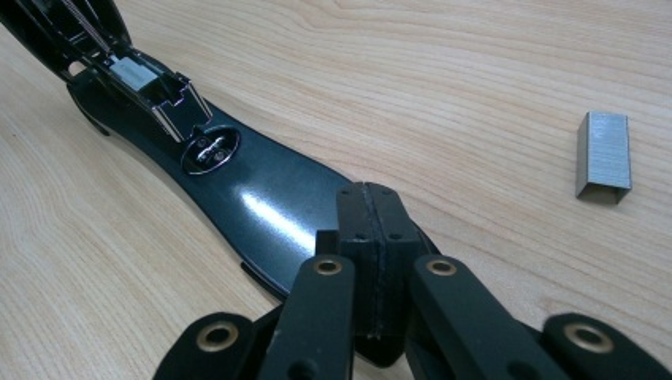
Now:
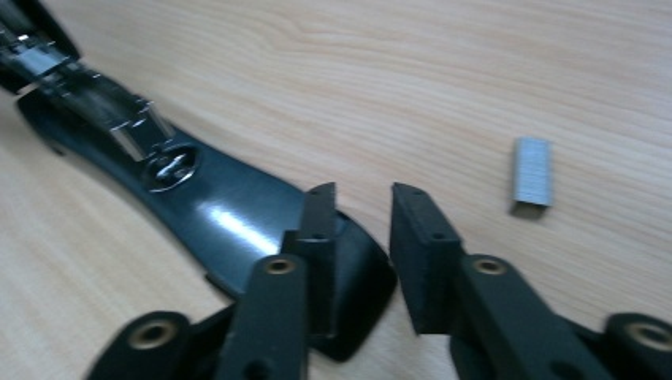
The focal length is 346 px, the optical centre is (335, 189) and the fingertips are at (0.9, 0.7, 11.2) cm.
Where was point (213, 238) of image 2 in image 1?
[251, 225]
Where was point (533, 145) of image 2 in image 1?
[605, 120]
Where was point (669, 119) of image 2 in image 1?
out of view
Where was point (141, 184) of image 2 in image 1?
[180, 166]
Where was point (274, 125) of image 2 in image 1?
[313, 105]
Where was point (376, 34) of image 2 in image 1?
[420, 6]
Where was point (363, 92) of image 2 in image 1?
[407, 68]
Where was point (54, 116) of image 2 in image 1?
[101, 96]
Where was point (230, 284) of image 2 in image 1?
[267, 274]
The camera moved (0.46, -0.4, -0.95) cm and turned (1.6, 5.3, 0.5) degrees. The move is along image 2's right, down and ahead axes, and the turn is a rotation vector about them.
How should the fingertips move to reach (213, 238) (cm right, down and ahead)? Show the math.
Same point in image 1: (251, 225)
Lens distortion: small
Without the rotation = (251, 225) rotated by (-1.6, -5.3, -0.5) degrees = (216, 237)
Shift in x = 216 - 213 = 3 px, too small to triangulate
Estimated depth ≈ 13.3 cm
Right of the camera = (x - centre x) × depth / focal length = (213 - 335) × 13.3 / 346 = -4.7 cm
Down from the camera = (y - centre y) × depth / focal length = (238 - 189) × 13.3 / 346 = 1.9 cm
From the fingertips = (right, down, depth) - fingertips = (-4.7, 1.9, 13.3) - (0.9, 0.7, 11.2) = (-5.6, 1.2, 2.1) cm
Would closing now pinch that exact spot? no
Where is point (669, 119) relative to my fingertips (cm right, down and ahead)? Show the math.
Same point in image 1: out of view, so can't triangulate
Estimated depth ≈ 15.8 cm
Right of the camera = (x - centre x) × depth / focal length = (669 - 335) × 15.8 / 346 = 15.3 cm
Down from the camera = (y - centre y) × depth / focal length = (119 - 189) × 15.8 / 346 = -3.2 cm
From the fingertips = (right, down, depth) - fingertips = (15.3, -3.2, 15.8) - (0.9, 0.7, 11.2) = (14.4, -3.9, 4.6) cm
Would closing now pinch that exact spot? no
